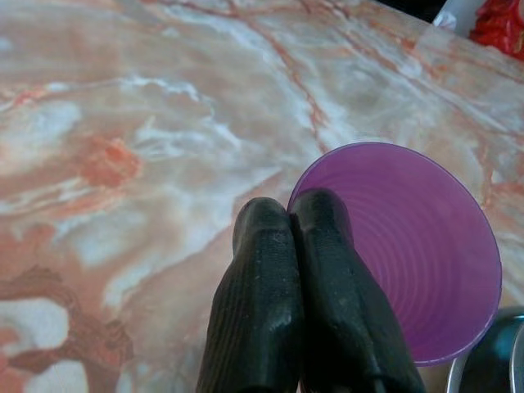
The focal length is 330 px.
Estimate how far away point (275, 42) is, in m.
0.405
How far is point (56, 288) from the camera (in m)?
0.158
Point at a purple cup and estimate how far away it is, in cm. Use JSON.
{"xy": [424, 239], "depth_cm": 14.0}
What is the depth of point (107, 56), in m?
0.285
